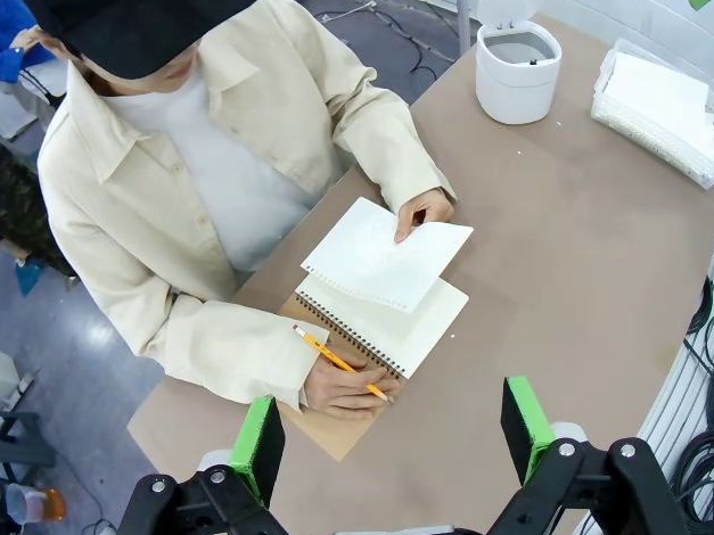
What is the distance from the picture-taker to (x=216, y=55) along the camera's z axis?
0.431 meters

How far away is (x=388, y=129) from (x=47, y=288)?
210.1 cm

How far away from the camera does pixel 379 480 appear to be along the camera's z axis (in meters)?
0.475

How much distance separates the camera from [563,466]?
0.088 metres

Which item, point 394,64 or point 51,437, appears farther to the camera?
point 394,64

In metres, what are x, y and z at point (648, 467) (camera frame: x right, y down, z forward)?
(0.077, 0.052, 0.079)

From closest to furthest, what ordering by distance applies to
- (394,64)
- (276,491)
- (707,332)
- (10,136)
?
(276,491) → (707,332) → (394,64) → (10,136)

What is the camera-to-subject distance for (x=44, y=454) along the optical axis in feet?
4.434

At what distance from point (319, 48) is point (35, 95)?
53.22 inches

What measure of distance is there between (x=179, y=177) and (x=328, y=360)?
0.980 feet

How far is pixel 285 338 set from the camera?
50.8cm

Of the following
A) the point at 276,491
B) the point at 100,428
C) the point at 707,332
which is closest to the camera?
the point at 276,491

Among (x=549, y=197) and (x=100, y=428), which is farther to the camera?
(x=100, y=428)

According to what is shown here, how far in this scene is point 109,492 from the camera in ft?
4.301

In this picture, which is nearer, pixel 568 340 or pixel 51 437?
pixel 568 340

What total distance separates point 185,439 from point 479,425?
1.369 feet

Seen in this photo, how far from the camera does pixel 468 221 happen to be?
59.5 cm

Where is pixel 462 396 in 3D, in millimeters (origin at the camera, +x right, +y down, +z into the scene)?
(136, 166, 500)

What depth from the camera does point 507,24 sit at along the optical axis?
1.895 feet

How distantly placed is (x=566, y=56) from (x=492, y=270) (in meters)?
0.530

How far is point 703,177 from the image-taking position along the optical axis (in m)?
0.528

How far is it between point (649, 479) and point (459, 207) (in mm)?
556

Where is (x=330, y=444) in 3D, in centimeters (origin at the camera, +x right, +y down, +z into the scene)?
(-3.4, 23.1, 50.4)
